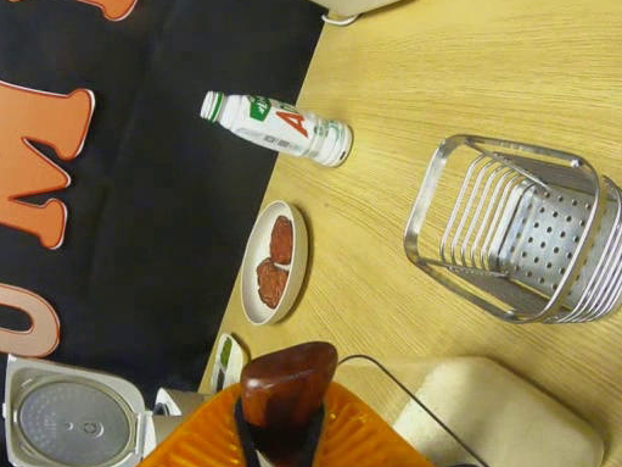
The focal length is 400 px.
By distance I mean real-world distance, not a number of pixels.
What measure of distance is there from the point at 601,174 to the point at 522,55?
0.133 meters

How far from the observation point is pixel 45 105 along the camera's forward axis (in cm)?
58.9

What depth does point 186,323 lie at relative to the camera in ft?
2.988

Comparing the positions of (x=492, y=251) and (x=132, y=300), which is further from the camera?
(x=132, y=300)

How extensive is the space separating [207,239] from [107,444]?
1.713 ft

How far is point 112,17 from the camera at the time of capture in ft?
1.848

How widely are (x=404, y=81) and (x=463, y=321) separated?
0.290 m

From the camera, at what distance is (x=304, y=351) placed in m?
0.118

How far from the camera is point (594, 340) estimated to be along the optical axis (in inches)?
6.73

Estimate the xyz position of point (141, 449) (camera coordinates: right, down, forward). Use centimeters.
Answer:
(-25.5, 39.7, 49.2)

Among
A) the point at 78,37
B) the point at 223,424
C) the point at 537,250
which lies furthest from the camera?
the point at 78,37

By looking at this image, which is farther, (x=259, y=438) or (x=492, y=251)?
(x=492, y=251)

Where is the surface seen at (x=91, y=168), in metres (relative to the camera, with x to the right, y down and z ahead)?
(-0.433, -0.140, 0.679)

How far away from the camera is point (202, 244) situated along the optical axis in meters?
0.831

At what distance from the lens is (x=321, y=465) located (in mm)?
90

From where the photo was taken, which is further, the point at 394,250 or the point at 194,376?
the point at 194,376

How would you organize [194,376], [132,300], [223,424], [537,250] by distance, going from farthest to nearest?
[194,376]
[132,300]
[537,250]
[223,424]

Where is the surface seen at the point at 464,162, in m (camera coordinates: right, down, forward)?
(0.128, -0.064, 0.302)

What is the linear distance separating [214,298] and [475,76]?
0.784 meters

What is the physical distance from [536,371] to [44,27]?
901 millimetres

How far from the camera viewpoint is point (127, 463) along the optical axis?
470 mm

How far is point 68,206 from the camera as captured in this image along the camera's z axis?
69.3 cm

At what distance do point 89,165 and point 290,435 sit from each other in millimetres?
743
